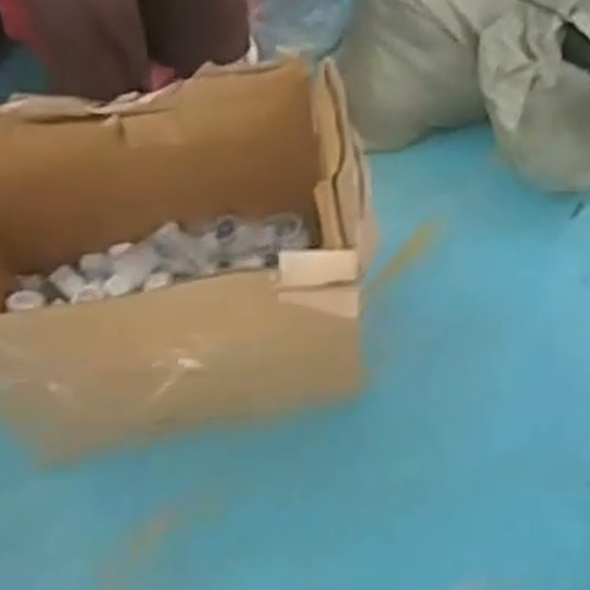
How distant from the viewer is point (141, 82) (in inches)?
73.58

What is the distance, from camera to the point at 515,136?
177.8cm

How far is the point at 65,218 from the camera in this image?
1.664m

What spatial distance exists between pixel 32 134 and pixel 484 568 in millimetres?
1015

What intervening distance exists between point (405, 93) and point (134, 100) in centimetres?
70.9

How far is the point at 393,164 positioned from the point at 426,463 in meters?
0.666

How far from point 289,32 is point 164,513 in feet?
3.888

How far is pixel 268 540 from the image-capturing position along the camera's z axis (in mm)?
1590

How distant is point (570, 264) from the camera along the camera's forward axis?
1.828m

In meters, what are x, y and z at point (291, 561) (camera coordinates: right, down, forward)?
(-0.006, 0.444, 1.585)

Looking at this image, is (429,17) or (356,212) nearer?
(356,212)

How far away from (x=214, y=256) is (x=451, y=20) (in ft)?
2.117

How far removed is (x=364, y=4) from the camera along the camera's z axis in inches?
77.82

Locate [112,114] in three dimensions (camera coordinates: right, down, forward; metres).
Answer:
(-0.277, -0.274, 1.446)

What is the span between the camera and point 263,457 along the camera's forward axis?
160.2cm

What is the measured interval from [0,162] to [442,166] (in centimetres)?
89.8

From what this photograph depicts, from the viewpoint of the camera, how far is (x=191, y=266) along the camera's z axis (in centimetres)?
172.3

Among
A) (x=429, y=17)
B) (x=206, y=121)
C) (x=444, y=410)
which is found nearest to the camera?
(x=206, y=121)

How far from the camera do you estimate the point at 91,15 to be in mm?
1677

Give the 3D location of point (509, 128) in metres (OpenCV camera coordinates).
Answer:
(0.413, -0.322, 1.784)

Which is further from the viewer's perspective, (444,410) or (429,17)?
(429,17)

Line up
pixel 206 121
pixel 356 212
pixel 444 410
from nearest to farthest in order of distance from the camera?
pixel 356 212 → pixel 206 121 → pixel 444 410

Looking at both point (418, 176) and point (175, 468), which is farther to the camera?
point (418, 176)
